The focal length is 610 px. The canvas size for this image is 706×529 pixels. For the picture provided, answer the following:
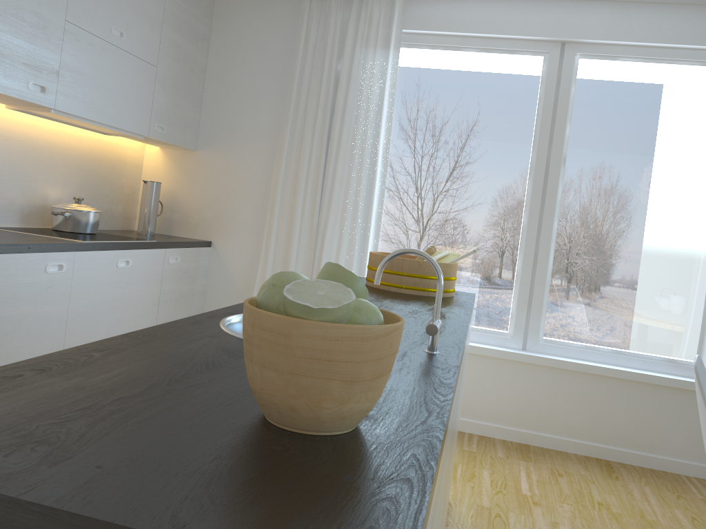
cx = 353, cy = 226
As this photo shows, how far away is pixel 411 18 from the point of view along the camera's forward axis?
3.89 m

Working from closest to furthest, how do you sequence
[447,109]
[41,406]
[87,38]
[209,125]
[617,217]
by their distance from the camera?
1. [41,406]
2. [87,38]
3. [617,217]
4. [447,109]
5. [209,125]

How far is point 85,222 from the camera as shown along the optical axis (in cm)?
334

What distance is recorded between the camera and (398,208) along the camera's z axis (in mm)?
3983

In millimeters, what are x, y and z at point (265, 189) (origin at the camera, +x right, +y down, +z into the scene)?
(-589, -248, 4087)

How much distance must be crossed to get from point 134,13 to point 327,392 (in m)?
3.19

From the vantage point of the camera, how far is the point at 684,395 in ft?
11.5

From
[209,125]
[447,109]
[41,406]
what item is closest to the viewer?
[41,406]

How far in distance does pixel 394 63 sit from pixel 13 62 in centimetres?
218

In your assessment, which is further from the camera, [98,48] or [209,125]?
[209,125]

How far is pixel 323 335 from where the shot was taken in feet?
2.23

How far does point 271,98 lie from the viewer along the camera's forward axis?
409 centimetres

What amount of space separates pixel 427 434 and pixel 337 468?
0.18 m

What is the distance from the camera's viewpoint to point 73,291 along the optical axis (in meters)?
2.82

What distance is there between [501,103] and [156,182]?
2.30 meters

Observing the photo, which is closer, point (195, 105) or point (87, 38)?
point (87, 38)

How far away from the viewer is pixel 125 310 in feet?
10.7

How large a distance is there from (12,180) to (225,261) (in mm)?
1414

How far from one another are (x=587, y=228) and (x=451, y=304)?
1871 millimetres

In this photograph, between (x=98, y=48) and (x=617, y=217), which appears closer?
(x=98, y=48)

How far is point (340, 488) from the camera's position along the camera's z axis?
588mm

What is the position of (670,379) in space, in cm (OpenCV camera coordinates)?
(181, 87, 348)

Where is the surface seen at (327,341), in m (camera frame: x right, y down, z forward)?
(-0.03, 0.13, 0.68)
